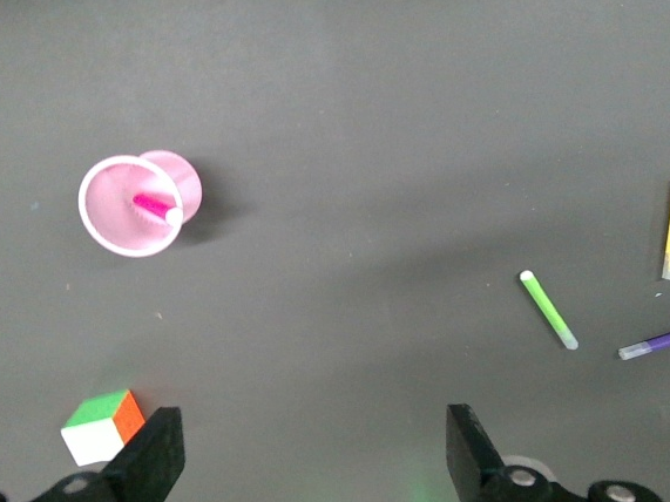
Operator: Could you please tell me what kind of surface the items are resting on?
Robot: A plain grey, flat surface.
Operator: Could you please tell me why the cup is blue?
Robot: The cup is actually pink, not blue.
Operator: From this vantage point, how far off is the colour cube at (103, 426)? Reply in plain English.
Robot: Looks like 20.6 in.
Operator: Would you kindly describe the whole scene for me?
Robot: A pink cup with a pink marker inside it sits at the upper left of a grey surface, and a cube with green, white and orange faces is at the lower left. On the right are a green marker, a purple marker and part of a yellow-orange item at the edge. Two dark gripper fingers reach in from the bottom of the view.
